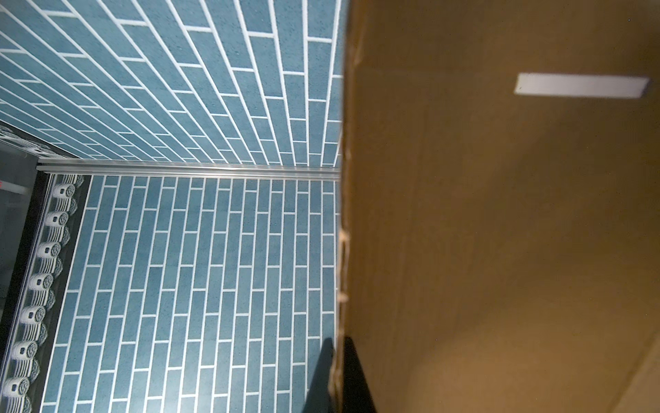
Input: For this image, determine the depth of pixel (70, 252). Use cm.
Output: 65.4 cm
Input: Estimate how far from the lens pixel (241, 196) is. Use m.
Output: 0.738 m
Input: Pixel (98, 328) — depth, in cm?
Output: 62.3 cm
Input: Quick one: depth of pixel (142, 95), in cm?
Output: 43.6 cm
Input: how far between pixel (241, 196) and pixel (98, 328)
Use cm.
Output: 49.3 cm
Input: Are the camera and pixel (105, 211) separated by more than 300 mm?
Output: yes
